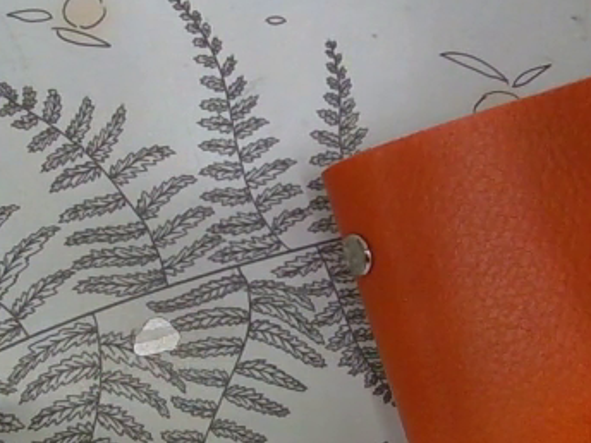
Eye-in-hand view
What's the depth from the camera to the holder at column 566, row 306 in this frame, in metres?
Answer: 0.094m
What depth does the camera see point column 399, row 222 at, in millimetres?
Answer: 98mm
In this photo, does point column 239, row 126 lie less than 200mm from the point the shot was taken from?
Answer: yep
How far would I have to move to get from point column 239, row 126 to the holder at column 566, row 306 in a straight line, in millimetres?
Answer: 58mm
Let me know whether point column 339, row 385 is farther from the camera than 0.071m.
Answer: yep
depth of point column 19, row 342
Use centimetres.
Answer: 10.8cm
